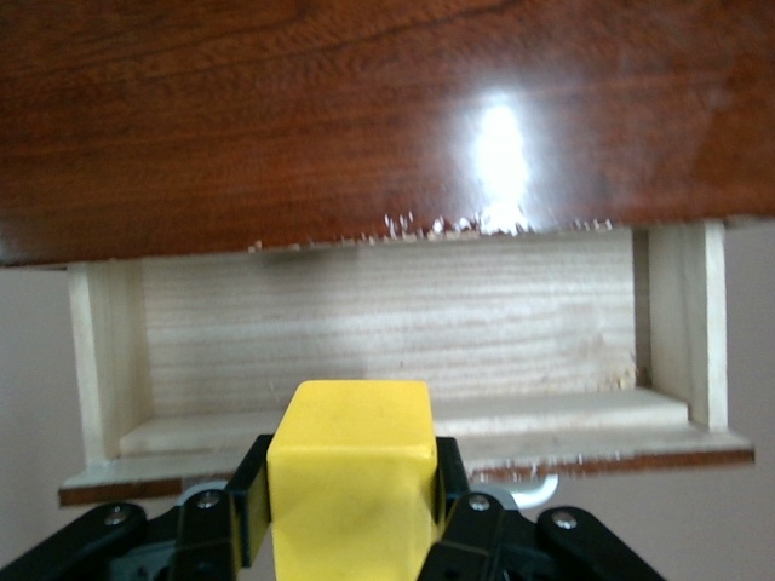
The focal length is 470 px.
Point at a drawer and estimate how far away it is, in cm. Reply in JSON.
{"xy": [569, 350], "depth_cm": 28.0}
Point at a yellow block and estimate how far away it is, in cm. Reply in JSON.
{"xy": [351, 459], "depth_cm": 13.4}
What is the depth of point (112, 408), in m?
0.237
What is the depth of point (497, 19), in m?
0.189
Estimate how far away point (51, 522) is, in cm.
40.5
